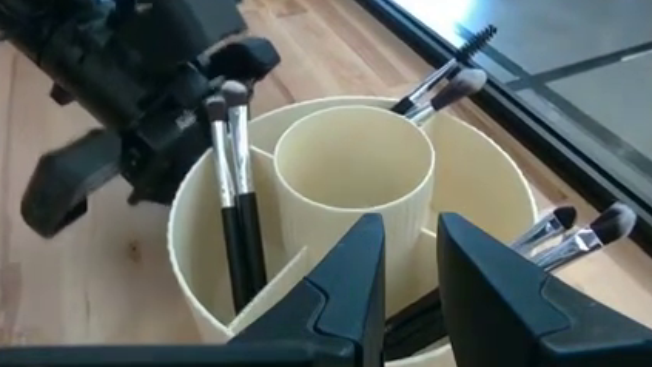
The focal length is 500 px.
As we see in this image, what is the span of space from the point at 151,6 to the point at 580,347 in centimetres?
25.7

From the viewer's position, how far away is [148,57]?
26.3cm

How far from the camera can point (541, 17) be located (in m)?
2.33

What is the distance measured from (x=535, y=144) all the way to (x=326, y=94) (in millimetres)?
177

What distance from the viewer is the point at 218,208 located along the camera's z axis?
9.45 inches

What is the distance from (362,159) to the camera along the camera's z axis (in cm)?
22.5

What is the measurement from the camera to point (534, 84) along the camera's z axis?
1921mm

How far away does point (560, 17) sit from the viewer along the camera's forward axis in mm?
2323

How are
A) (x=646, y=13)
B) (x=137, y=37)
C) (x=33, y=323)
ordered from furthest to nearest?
(x=646, y=13) > (x=33, y=323) > (x=137, y=37)

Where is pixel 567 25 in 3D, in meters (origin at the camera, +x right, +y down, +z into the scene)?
(1.164, -0.759, 2.268)

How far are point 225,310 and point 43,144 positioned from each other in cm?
24.6

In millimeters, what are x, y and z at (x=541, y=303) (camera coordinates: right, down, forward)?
(29, 16, 66)

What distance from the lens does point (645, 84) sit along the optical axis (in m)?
1.89

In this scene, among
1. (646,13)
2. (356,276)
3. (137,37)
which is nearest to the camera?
(356,276)

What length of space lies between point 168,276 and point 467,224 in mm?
240

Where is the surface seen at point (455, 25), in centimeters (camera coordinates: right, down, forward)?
(61.9, -75.5, 230.8)

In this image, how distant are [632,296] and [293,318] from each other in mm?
276

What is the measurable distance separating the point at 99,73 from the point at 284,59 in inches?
8.95

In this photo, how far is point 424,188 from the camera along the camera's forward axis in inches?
7.38

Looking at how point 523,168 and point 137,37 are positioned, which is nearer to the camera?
point 137,37

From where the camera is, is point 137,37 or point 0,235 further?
point 0,235

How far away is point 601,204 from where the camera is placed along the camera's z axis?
31.3cm

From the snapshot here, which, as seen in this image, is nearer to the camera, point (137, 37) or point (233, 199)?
point (233, 199)
